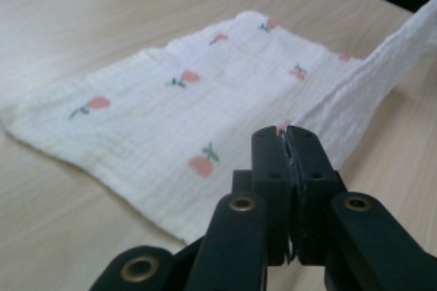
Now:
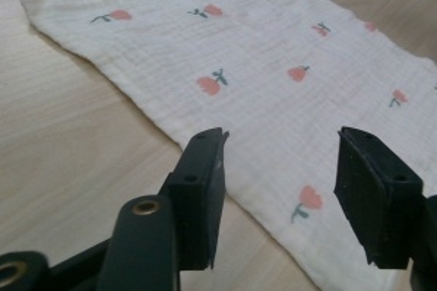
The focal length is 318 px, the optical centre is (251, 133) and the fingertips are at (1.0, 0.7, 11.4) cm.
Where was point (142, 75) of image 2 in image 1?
[133, 171]
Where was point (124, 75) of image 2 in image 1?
[114, 174]
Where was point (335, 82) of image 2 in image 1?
[324, 131]
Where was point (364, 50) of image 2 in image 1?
[344, 85]
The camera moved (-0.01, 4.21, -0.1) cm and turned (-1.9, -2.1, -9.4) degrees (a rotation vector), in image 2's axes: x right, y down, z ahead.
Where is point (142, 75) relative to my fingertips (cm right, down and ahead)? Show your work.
Same point in image 1: (133, 171)
Lens distortion: small
With the camera's turn undone = (133, 171) rotated by (1.9, 2.1, 9.4) degrees = (143, 141)
Disparity in y = 141 - 75 = 66 px
Pixels from centre = 141 - 133 = 8 px
Depth = (focal length × move down - pixels from centre × move ahead) / disparity = (318 × 4.21 - 8 × (-0.1)) / 66 = (1338.78 - (-0.8)) / 66 = 1339.58 / 66 = 20.3 cm
Right of the camera = (x - centre x) × depth / focal length = (142 - 251) × 20.3 / 318 = -7.0 cm
Down from the camera = (y - centre y) × depth / focal length = (75 - 133) × 20.3 / 318 = -3.7 cm
From the fingertips = (right, down, depth) - fingertips = (-7.0, -3.7, 20.3) - (1.0, 0.7, 11.4) = (-8.0, -4.4, 8.9) cm
Between the fingers? no
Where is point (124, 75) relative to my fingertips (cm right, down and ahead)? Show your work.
Same point in image 1: (114, 174)
Lens distortion: small
With the camera's turn undone = (114, 174) rotated by (1.9, 2.1, 9.4) degrees = (124, 141)
Disparity in y = 141 - 75 = 66 px
Pixels from centre = 141 - 133 = 8 px
Depth = (focal length × move down - pixels from centre × move ahead) / disparity = (318 × 4.21 - 8 × (-0.1)) / 66 = (1338.78 - (-0.8)) / 66 = 1339.58 / 66 = 20.3 cm
Right of the camera = (x - centre x) × depth / focal length = (124 - 251) × 20.3 / 318 = -8.1 cm
Down from the camera = (y - centre y) × depth / focal length = (75 - 133) × 20.3 / 318 = -3.7 cm
From the fingertips = (right, down, depth) - fingertips = (-8.1, -3.7, 20.3) - (1.0, 0.7, 11.4) = (-9.1, -4.4, 8.9) cm
Between the fingers? no
